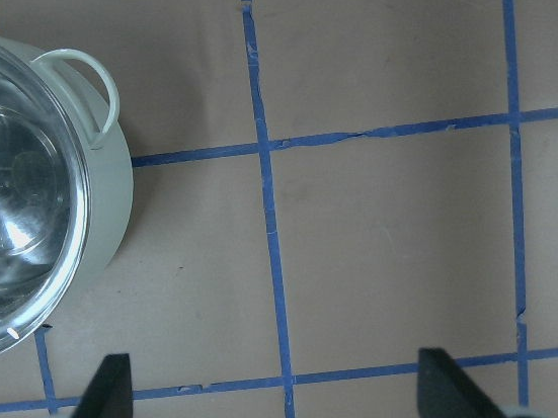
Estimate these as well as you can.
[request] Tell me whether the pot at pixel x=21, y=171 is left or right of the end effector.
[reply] left
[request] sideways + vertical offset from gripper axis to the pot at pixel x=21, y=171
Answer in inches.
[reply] 8 in left, 2 in up
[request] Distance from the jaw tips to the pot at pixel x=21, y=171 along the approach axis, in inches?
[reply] approx. 10 in
